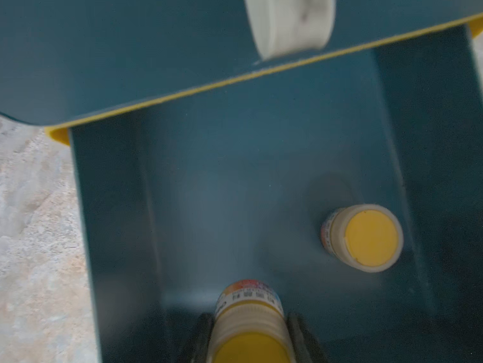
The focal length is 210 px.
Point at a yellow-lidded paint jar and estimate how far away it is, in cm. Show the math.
Position in the image: (251, 352)
Endpoints: (212, 329), (287, 329)
Size in pixels = 287 - 212 = 75 px
Physical size: about 2.7 cm
Distance from the camera = focal length * physical size / size in pixels = 210 * 2.7 / 75 = 7.6 cm
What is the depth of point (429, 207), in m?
0.13
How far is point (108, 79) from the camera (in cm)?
6.9
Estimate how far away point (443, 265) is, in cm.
12.9
